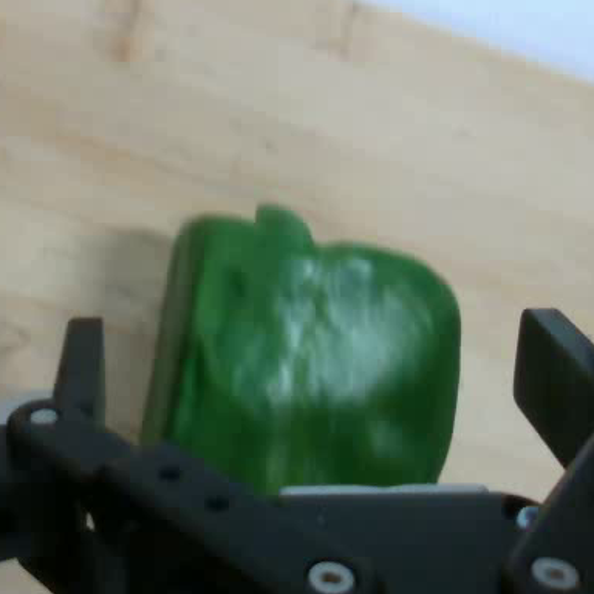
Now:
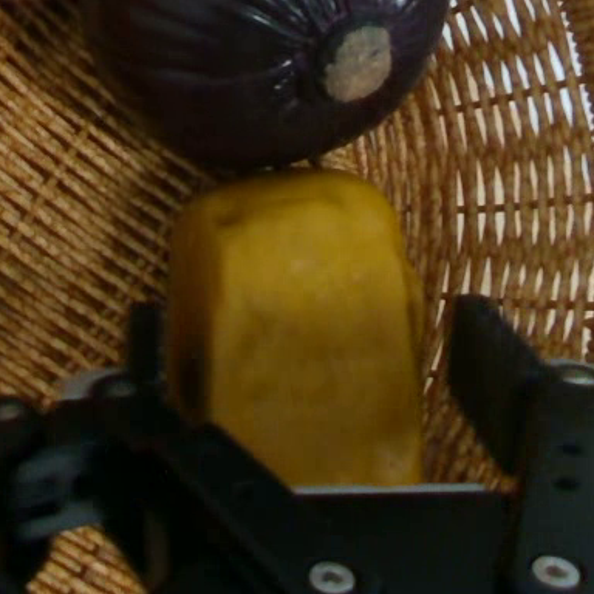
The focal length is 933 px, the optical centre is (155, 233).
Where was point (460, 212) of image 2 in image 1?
out of view
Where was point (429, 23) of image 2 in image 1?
out of view
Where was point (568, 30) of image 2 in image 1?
out of view
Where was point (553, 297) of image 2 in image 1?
out of view
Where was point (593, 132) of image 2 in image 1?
out of view
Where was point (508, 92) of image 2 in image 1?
out of view
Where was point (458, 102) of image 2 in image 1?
out of view
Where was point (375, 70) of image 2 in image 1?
out of view
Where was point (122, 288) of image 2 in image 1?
out of view
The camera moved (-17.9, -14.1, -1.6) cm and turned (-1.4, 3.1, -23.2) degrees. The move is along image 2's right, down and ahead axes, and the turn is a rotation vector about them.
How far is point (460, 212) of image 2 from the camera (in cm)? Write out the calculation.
In image 1: out of view, so can't triangulate
Depth by eye ≈ 24.1 cm
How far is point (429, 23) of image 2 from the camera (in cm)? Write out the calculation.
In image 1: out of view, so can't triangulate
Depth by eye ≈ 19.0 cm
